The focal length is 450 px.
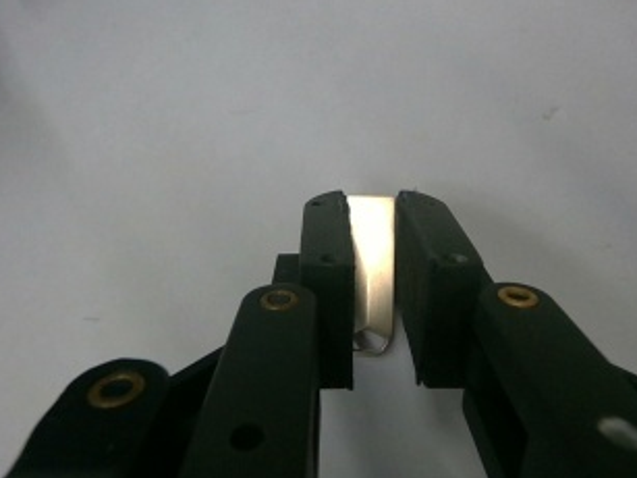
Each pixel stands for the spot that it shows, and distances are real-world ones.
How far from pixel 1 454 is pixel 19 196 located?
0.08 m

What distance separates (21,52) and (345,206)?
0.503ft

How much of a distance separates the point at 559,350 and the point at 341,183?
0.237ft

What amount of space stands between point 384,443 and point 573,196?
0.233 ft

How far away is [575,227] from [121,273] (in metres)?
0.12

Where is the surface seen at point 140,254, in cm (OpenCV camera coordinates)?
(-5.2, 0.5, 13.3)

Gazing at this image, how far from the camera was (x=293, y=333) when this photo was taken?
0.216 ft

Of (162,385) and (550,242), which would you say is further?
(550,242)

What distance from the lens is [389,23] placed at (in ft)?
0.42

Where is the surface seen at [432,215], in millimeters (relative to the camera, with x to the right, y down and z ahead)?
(23, -5, 88)

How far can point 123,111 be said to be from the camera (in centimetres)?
15.1

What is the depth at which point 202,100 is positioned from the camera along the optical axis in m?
0.14

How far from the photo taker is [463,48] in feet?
0.39

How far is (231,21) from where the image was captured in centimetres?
14.7

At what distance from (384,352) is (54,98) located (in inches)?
5.72

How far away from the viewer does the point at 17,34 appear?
0.583 ft

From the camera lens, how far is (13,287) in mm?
144

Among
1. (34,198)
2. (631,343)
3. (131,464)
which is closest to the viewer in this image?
(131,464)

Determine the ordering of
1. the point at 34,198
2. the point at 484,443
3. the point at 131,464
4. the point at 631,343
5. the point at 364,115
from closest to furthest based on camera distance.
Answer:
1. the point at 131,464
2. the point at 484,443
3. the point at 631,343
4. the point at 364,115
5. the point at 34,198

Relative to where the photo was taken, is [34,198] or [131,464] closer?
[131,464]

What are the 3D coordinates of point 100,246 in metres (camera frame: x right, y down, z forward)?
(-0.065, 0.002, 0.138)

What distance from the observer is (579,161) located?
0.10 meters

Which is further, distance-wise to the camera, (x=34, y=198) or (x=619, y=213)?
(x=34, y=198)
